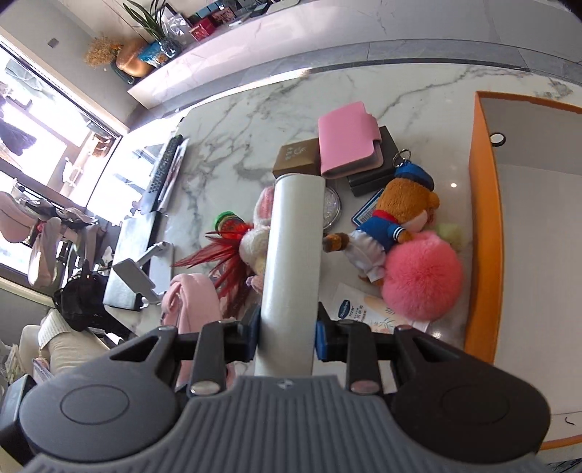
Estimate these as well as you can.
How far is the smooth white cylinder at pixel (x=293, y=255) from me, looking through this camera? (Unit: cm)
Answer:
11.3 centimetres.
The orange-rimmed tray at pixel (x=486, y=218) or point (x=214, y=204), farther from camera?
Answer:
Point (x=214, y=204).
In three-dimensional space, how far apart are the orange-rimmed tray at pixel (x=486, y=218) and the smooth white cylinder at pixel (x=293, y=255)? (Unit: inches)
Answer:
7.2 inches.
